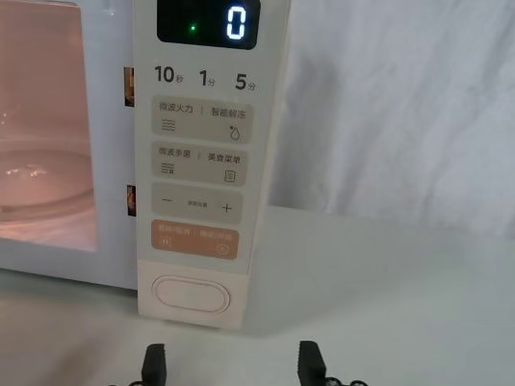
Input: What is the true 3D distance from the display located at (202, 20) to the button located at (188, 294)? Answer in a sentence.
Output: The 3D distance between the display located at (202, 20) and the button located at (188, 294) comes to 17.6 centimeters.
Input: Of the button located at (188, 294) and the display located at (202, 20), which lies nearer to the camera? Answer in a sentence.
Output: Measured from the camera, the closer of the button located at (188, 294) and the display located at (202, 20) is the display.
Input: longest dimension the button located at (188, 294)
Answer in a sentence.
Output: At its longest, the button located at (188, 294) measures roughly 5.7 centimeters.
